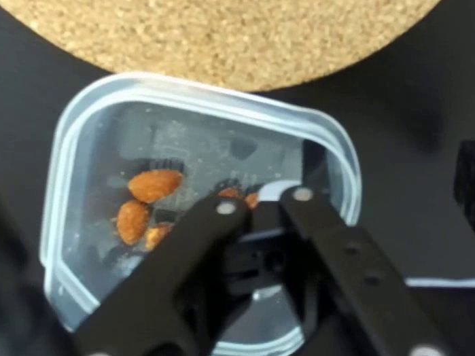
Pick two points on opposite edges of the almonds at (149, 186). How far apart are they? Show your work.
True size ~ 1.8 cm
Opposite edges: (133, 195), (179, 172)
Apparent size = sqrt((179 - 133)**2 + (195 - 172)**2) = 51 px
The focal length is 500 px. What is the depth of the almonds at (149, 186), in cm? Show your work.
Distance from the camera = focal length * true size / apparent size = 500 * 1.8 / 51 = 17.6 cm
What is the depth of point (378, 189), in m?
0.187
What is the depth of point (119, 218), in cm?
17.8
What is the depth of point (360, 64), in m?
0.172
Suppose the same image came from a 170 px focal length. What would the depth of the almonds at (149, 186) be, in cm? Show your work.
Distance from the camera = focal length * true size / apparent size = 170 * 1.8 / 51 = 6.0 cm
